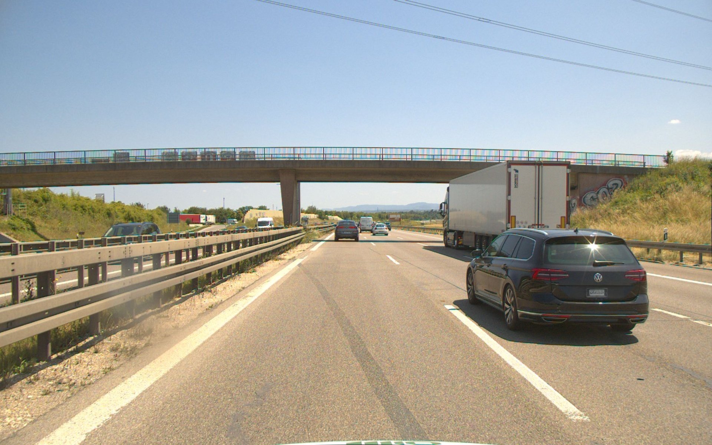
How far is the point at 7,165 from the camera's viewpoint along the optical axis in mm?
47929

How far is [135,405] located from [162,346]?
253cm

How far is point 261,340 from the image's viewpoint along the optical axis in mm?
7968

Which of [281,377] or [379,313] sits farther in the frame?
[379,313]

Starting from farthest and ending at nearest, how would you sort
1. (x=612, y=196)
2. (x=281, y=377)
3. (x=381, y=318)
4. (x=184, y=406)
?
1. (x=612, y=196)
2. (x=381, y=318)
3. (x=281, y=377)
4. (x=184, y=406)

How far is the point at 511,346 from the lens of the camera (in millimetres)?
7693

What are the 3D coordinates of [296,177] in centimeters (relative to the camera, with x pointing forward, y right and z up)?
(4961, -537, 325)

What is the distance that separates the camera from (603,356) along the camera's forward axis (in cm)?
661

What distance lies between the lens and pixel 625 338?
6.34m

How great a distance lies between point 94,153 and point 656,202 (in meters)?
42.5

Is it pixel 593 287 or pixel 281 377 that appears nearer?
pixel 281 377

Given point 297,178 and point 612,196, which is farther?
point 297,178

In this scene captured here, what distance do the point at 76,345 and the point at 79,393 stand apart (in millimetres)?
2433

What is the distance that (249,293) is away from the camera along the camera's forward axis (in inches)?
525

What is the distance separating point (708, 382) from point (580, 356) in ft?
4.73

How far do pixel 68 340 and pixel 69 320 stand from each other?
5.34 ft

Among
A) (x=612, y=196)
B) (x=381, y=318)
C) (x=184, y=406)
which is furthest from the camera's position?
(x=612, y=196)

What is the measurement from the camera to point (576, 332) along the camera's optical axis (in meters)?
6.52

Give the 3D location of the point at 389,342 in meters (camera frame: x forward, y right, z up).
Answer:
(7.90, 0.37, -1.55)

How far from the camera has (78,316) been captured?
6383 millimetres

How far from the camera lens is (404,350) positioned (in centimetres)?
749

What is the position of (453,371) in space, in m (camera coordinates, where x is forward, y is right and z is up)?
(6.38, 0.98, -1.55)

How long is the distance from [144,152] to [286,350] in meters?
44.7
